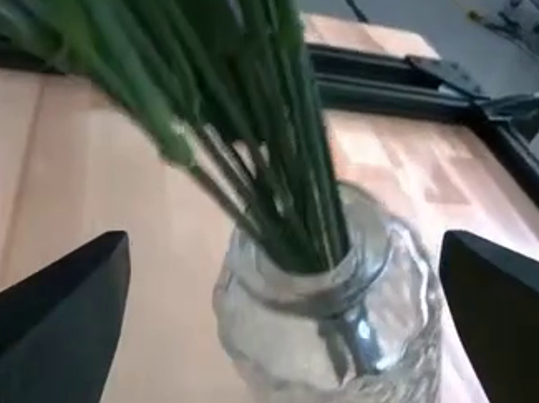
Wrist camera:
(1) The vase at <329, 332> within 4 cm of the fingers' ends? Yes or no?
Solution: Yes
